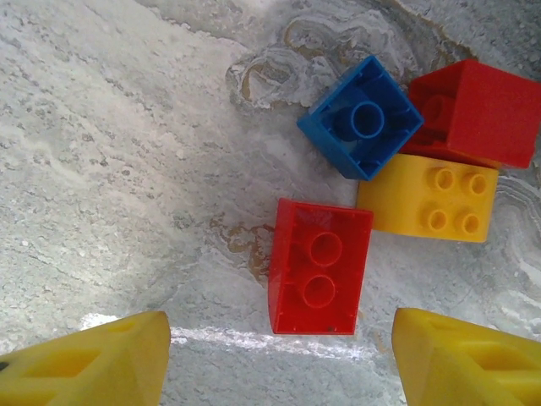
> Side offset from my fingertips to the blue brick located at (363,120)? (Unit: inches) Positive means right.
1.2
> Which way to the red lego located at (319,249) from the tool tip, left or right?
right
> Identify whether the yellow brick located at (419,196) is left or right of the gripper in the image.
right
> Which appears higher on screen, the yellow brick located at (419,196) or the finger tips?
the yellow brick located at (419,196)
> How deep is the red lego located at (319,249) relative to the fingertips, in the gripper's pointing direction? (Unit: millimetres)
38
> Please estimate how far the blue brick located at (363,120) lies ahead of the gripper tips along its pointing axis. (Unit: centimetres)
5.7
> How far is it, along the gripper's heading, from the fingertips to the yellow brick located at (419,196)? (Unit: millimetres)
50
